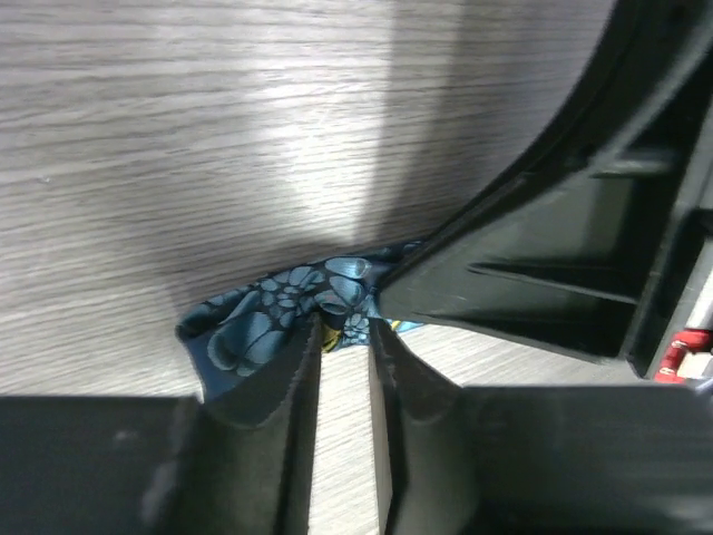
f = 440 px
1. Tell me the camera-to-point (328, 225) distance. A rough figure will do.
approx. 15cm
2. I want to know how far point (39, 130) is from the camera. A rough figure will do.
approx. 10cm
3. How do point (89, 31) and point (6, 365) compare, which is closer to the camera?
point (89, 31)
